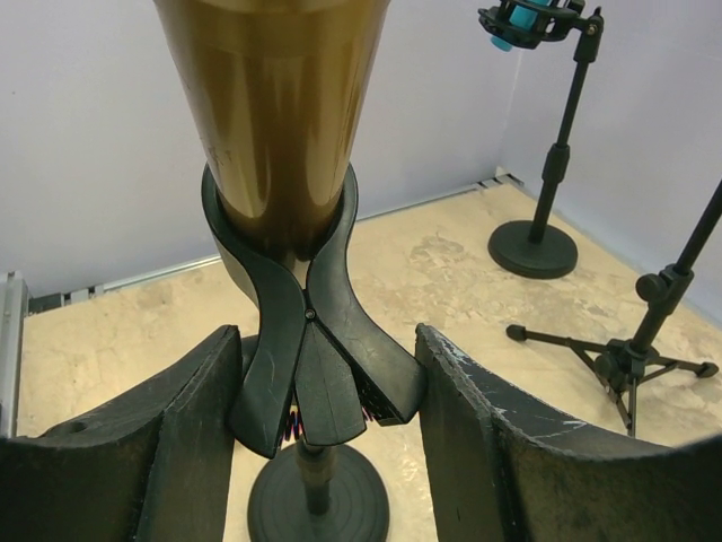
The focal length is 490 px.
Q: Which sits further from the lens, the spot at pixel x=561, y=29 or the spot at pixel x=133, y=173?
A: the spot at pixel x=133, y=173
Q: Tell which is farther away: the spot at pixel x=50, y=340 or the spot at pixel x=689, y=491.
A: the spot at pixel x=50, y=340
Q: how far between the spot at pixel x=133, y=173 and the spot at pixel x=616, y=307
A: ~59.5cm
Q: Based on this photo, what's the distance between the spot at pixel x=29, y=188 and the spot at pixel x=50, y=340?
A: ~17.9cm
Q: Tell which is farther away: the spot at pixel x=29, y=188 or the spot at pixel x=241, y=55.
A: the spot at pixel x=29, y=188
Q: Please tell me the depth of the spot at pixel x=616, y=307 as seen from the camera.
A: ~57.5cm
Q: Please compute the straight-line distance between the spot at pixel x=561, y=29 and the spot at pixel x=689, y=491.
A: ~52.4cm
